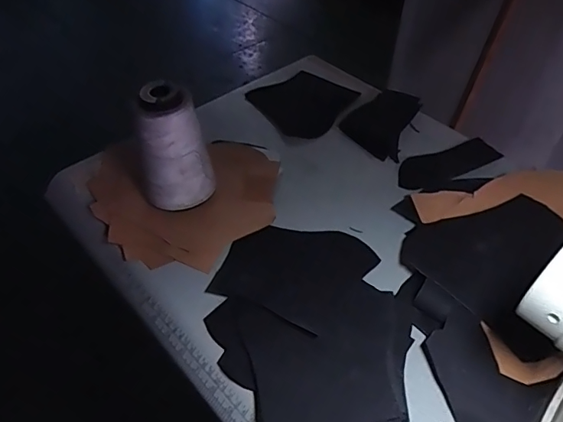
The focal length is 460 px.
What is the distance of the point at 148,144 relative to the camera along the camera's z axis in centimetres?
48.0

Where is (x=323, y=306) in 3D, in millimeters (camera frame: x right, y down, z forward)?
(42, 95, 459)

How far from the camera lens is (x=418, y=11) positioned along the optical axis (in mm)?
1191

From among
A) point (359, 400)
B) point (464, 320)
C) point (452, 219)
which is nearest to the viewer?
point (359, 400)

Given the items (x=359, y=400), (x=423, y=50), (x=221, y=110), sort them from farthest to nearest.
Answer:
(x=423, y=50)
(x=221, y=110)
(x=359, y=400)

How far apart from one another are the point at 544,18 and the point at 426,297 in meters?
0.806

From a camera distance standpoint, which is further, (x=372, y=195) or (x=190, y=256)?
(x=372, y=195)

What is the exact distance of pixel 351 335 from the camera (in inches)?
17.16

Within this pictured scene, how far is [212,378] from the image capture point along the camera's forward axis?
1.410 ft

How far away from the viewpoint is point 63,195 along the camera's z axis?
56.1 cm

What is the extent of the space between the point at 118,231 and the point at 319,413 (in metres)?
0.299

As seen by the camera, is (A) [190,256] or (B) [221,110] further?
(B) [221,110]

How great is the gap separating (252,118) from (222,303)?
1.076 ft

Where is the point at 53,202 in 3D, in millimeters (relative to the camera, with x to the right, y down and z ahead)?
(-272, -10, 549)

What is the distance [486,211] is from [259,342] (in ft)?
0.982

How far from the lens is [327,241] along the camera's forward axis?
52.9 centimetres

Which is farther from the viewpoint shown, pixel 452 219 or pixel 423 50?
pixel 423 50

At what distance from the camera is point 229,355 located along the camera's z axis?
435 mm

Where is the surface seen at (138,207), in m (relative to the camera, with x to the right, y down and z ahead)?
(-0.169, -0.004, 0.541)

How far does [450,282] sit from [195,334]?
0.850ft

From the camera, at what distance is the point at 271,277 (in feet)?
1.597

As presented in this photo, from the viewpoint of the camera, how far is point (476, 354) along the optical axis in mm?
422

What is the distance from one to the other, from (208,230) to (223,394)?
0.187 m
